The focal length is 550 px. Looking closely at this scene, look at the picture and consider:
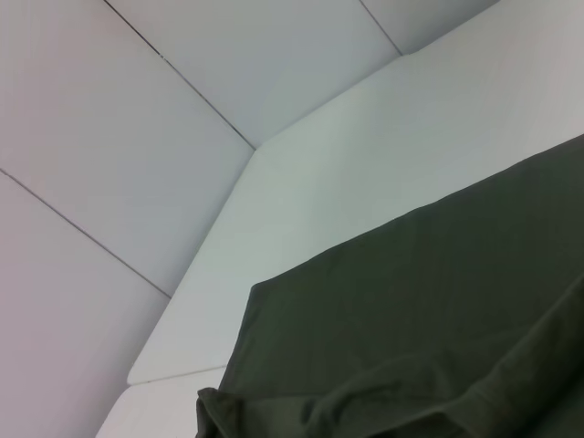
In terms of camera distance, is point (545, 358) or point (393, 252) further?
point (393, 252)

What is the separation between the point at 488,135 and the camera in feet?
1.952

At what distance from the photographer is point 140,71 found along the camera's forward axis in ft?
3.362

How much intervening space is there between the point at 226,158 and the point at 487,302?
790 millimetres

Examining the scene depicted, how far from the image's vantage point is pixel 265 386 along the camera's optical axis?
576 millimetres

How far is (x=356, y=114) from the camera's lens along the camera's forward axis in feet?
3.010

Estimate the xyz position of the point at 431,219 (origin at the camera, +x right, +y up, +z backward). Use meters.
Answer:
(0.136, 0.002, -0.564)

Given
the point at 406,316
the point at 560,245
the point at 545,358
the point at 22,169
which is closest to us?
the point at 545,358

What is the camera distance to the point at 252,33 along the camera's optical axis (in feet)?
3.215

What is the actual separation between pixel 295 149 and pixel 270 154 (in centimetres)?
9.9

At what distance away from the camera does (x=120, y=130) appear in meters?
0.990

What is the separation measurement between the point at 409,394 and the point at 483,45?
1.713 feet

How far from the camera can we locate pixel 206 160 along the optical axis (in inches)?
43.51

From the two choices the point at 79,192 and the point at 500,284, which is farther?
the point at 79,192

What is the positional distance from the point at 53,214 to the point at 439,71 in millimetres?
635

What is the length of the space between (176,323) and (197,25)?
0.523m

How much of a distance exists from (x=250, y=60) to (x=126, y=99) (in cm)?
23.6

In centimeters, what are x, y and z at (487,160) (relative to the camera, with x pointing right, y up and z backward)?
(19.4, 6.2, -56.6)

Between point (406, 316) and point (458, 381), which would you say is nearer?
point (458, 381)

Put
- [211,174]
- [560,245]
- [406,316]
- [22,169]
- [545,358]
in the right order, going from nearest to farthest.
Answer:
[545,358]
[560,245]
[406,316]
[22,169]
[211,174]

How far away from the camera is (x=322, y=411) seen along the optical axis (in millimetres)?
486

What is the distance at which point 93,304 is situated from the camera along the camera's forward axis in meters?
0.906

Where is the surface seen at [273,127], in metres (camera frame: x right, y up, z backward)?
(-0.049, 0.193, -1.138)
